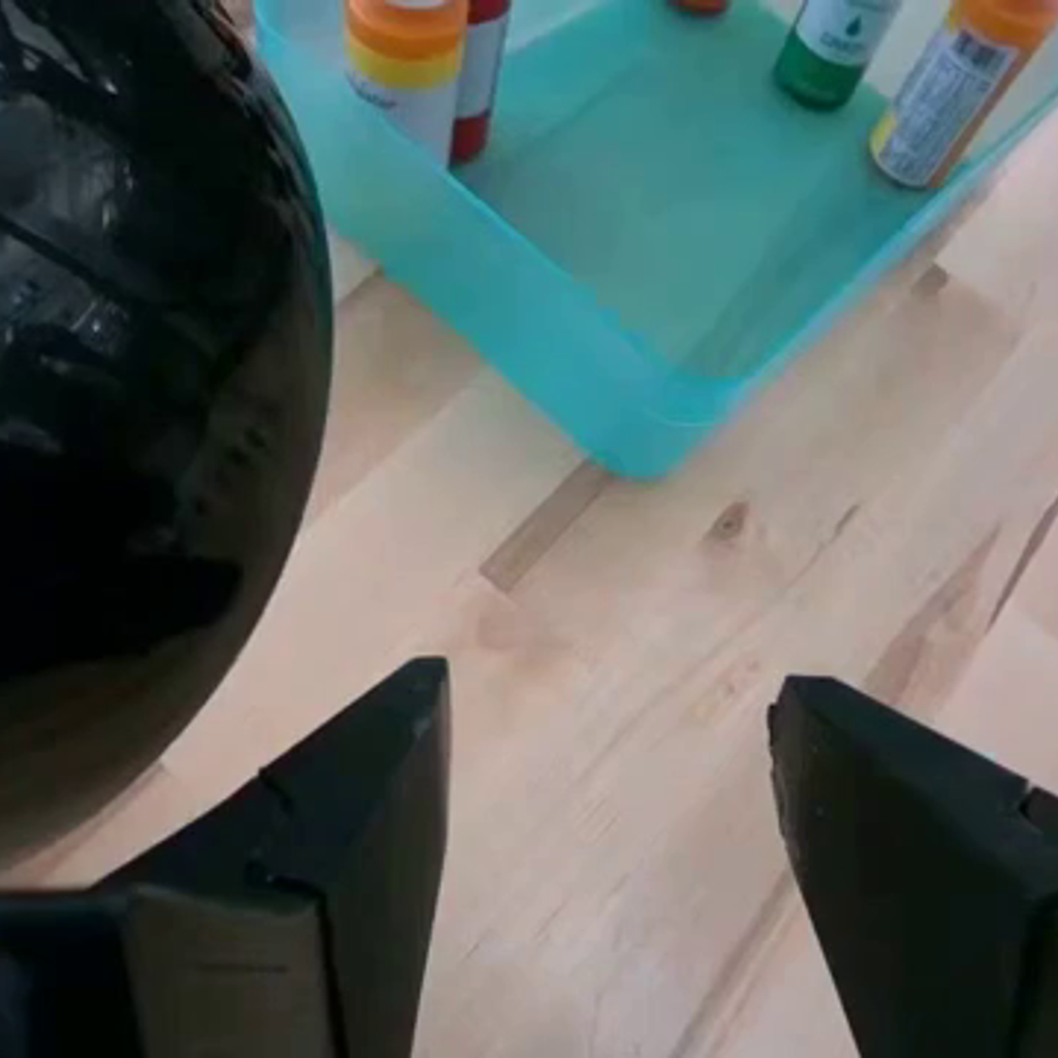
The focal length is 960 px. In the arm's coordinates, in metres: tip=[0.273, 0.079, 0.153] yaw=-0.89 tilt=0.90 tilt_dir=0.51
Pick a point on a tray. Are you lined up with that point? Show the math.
Tray: at (674, 221)
Spot straight below the gripper: (452, 914)
Gap right in the image ≈ 0.069 m
Gap up in the image ≈ 0.240 m
Image right, in the arm's axes = (cos(yaw), sin(yaw)) = (cos(-0.89), sin(-0.89)) = (0.629, -0.777)
Image up, in the arm's axes = (-sin(yaw), cos(yaw)) = (0.777, 0.629)
Move = gap right × image right + gap up × image up = 0.069 × (0.629, -0.777) + 0.240 × (0.777, 0.629) = (0.230, 0.097) m
Goal = tip + move = (0.273, 0.079) + (0.230, 0.097) = (0.503, 0.176) m
Distance to move = √(0.230² + 0.097²) = 0.250 m
Lined up (within 0.02 m)? 0.250 ≥ 0.02, so no
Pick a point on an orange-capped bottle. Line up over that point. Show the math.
Orange-capped bottle: at (1000, 48)
Spot straight below the gripper: (452, 914)
Gap right in the image ≈ 0.164 m
Gap up in the image ≈ 0.270 m
Image right, in the arm's axes = (cos(yaw), sin(yaw)) = (cos(-0.89), sin(-0.89)) = (0.629, -0.777)
Image up, in the arm's axes = (-sin(yaw), cos(yaw)) = (0.777, 0.629)
Move = gap right × image right + gap up × image up = 0.164 × (0.629, -0.777) + 0.270 × (0.777, 0.629) = (0.313, 0.042) m
Goal = tip + move = (0.273, 0.079) + (0.313, 0.042) = (0.586, 0.121) m
Distance to move = √(0.313² + 0.042²) = 0.316 m
Lined up before moving (within 0.02 m)? 0.316 ≥ 0.02, so no
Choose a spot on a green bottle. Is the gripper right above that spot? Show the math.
Green bottle: at (809, 63)
Spot straight below the gripper: (452, 914)
Gap right in the image ≈ 0.123 m
Gap up in the image ≈ 0.315 m
Image right, in the arm's axes = (cos(yaw), sin(yaw)) = (cos(-0.89), sin(-0.89)) = (0.629, -0.777)
Image up, in the arm's axes = (-sin(yaw), cos(yaw)) = (0.777, 0.629)
Move = gap right × image right + gap up × image up = 0.123 × (0.629, -0.777) + 0.315 × (0.777, 0.629) = (0.322, 0.103) m
Goal = tip + move = (0.273, 0.079) + (0.322, 0.103) = (0.595, 0.182) m
Distance to move = √(0.322² + 0.103²) = 0.338 m
Lined up (within 0.02 m)? 0.338 ≥ 0.02, so no
